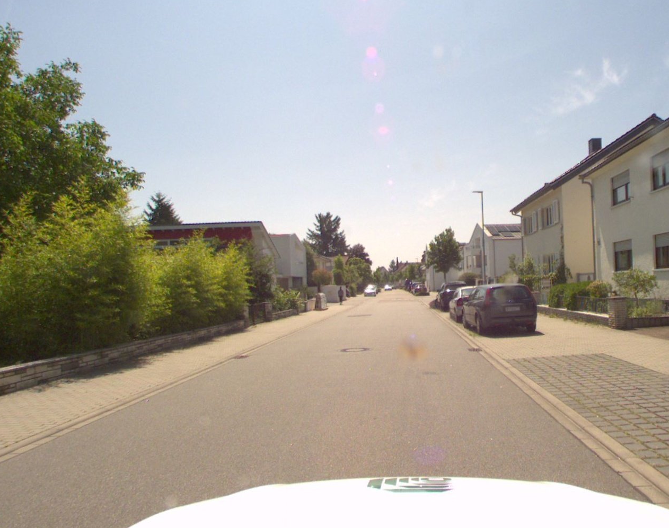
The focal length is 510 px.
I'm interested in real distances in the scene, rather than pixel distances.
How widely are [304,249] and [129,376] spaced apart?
49687mm

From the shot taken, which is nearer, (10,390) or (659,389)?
(659,389)

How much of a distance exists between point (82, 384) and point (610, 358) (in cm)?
999

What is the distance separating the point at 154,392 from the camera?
8966 millimetres

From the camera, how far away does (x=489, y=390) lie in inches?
293

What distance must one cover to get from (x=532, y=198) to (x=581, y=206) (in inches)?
276

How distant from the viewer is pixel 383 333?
17.4 meters

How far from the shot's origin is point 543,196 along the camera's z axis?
1147 inches

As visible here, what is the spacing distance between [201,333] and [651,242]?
632 inches

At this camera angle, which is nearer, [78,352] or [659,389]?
[659,389]

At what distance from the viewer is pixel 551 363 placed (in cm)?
923

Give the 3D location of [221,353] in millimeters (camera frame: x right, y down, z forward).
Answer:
(-2812, 2319, 13814)

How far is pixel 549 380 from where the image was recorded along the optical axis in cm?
778

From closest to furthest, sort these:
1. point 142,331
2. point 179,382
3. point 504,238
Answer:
point 179,382 < point 142,331 < point 504,238

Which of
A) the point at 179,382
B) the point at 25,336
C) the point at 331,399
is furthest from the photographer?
the point at 25,336

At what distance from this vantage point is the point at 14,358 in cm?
1103

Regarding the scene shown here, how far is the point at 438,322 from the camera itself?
72.3 ft

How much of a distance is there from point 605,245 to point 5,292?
21.6m

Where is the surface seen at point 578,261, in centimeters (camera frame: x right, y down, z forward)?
(1361, -13, 2689)

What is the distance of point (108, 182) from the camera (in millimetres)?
19680

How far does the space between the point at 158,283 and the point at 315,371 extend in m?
7.12

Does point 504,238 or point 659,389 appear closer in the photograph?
point 659,389

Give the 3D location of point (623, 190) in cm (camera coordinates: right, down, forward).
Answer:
(1250, -313, 2079)
